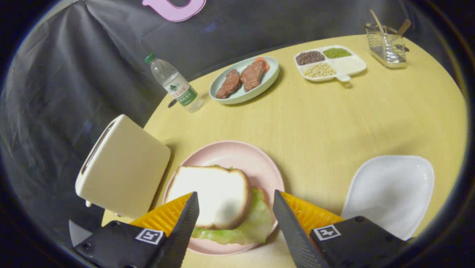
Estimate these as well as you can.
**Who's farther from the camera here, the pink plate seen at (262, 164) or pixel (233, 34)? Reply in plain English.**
Of the pink plate seen at (262, 164) and pixel (233, 34), the one farther from the camera is pixel (233, 34).

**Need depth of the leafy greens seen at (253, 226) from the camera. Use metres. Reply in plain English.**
The camera sees the leafy greens seen at (253, 226) at a depth of 0.166 metres.

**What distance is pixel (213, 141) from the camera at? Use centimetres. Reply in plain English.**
Pixel (213, 141) is at a depth of 35.0 centimetres.

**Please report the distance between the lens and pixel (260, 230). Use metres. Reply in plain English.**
Measured from the camera, pixel (260, 230) is 0.159 metres away.

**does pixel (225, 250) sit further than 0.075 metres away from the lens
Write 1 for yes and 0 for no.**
1

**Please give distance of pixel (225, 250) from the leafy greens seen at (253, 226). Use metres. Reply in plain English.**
The estimated distance from the leafy greens seen at (253, 226) to pixel (225, 250) is 0.065 metres.

